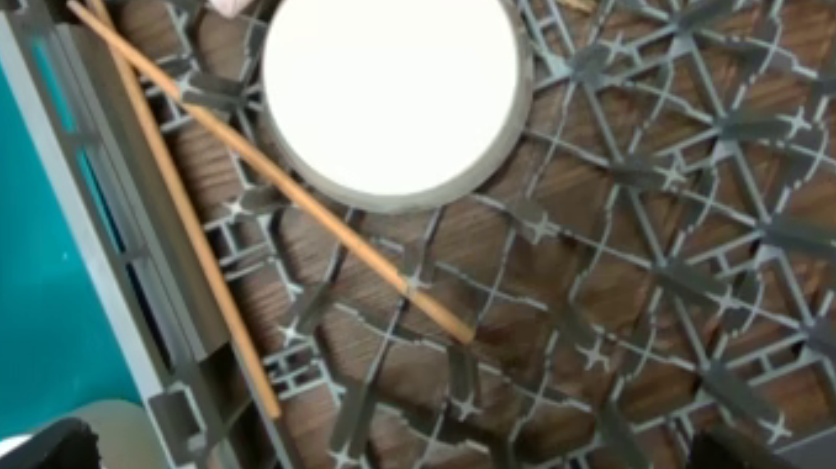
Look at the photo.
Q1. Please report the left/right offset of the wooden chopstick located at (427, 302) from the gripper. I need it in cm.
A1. right 1.5cm

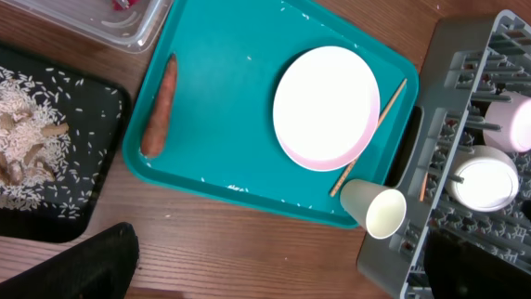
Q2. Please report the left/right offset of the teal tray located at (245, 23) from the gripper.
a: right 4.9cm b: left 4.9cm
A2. b

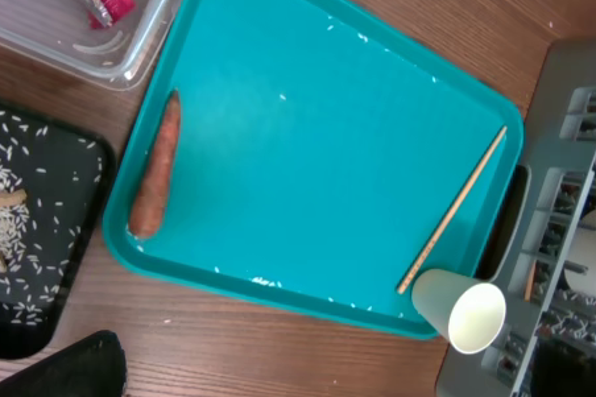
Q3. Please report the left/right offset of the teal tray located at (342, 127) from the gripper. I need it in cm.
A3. right 1.2cm

